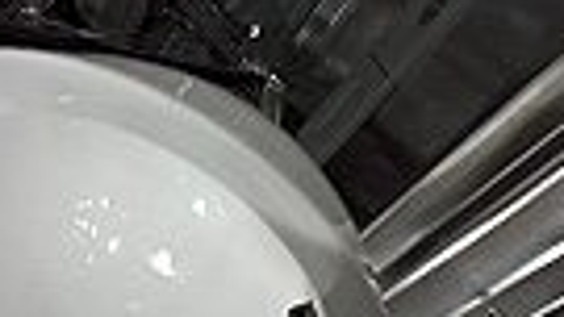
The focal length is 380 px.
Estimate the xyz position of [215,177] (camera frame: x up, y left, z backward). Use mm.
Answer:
(-5, 17, -94)

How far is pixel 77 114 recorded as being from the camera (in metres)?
0.10

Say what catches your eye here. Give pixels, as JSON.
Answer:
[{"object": "white bowl", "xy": [114, 231]}]

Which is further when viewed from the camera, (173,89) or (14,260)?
(14,260)

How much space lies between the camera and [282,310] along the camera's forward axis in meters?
0.12

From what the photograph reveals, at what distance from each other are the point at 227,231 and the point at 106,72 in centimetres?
6.4

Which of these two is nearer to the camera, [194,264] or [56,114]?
[56,114]

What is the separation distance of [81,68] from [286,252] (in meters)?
0.07

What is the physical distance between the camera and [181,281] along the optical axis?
5.59 inches

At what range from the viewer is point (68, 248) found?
15.0 cm

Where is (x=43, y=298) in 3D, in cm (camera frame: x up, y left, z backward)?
(-6.0, 10.2, -16.0)

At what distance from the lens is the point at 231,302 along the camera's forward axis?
0.13 meters

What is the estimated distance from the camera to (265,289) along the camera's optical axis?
0.13m

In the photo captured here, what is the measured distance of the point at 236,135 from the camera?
8.4cm

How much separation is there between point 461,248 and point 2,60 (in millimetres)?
223

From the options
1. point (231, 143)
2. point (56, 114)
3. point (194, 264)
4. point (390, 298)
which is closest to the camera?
point (231, 143)

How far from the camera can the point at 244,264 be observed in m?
0.13
